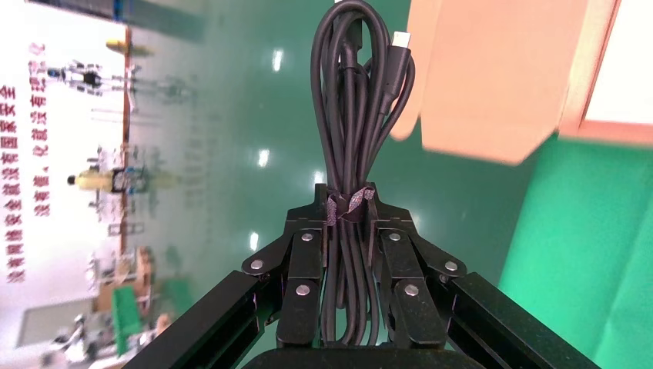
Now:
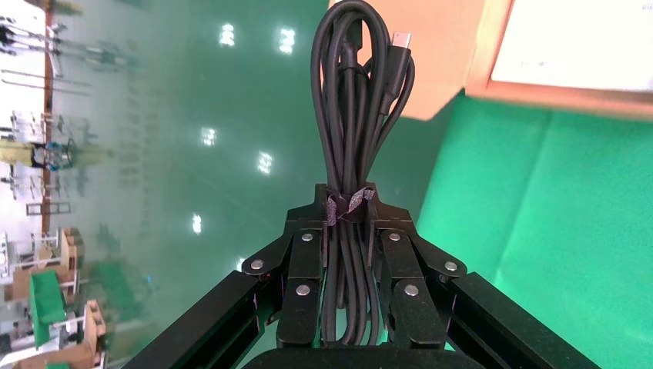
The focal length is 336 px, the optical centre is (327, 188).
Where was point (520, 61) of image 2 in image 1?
[624, 102]
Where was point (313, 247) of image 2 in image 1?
on the gripper
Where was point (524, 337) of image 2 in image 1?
on the gripper
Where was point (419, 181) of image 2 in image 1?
[505, 222]
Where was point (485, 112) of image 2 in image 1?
[580, 153]
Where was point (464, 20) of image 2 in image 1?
[554, 62]
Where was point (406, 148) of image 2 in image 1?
[490, 188]
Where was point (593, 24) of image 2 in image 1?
out of view
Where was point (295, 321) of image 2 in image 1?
on the gripper
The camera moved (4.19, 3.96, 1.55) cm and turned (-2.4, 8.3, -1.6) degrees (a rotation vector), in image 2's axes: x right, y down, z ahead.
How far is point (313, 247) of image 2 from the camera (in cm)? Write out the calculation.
In image 1: it moves with the camera, so can't triangulate
Depth: about 11.6 cm
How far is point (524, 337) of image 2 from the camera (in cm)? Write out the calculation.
In image 1: it moves with the camera, so can't triangulate
Depth: about 8.1 cm
